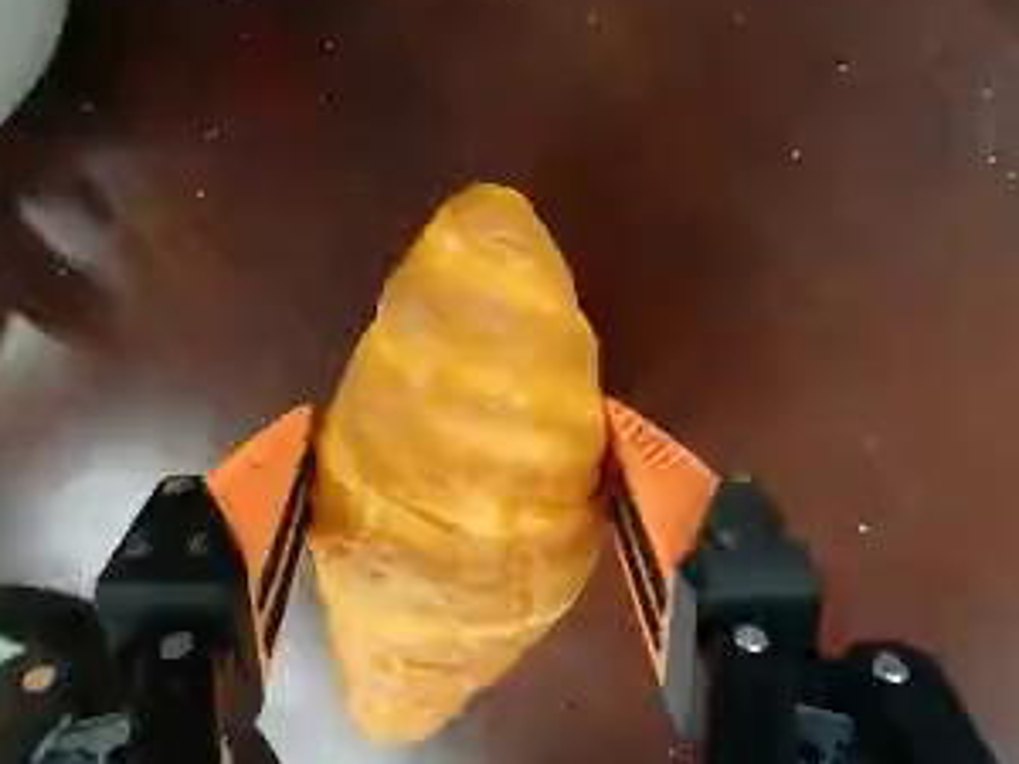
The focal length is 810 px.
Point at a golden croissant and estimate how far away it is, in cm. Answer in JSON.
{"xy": [467, 415], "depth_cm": 16.0}
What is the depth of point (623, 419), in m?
0.184
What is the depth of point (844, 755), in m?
0.115
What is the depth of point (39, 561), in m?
0.329
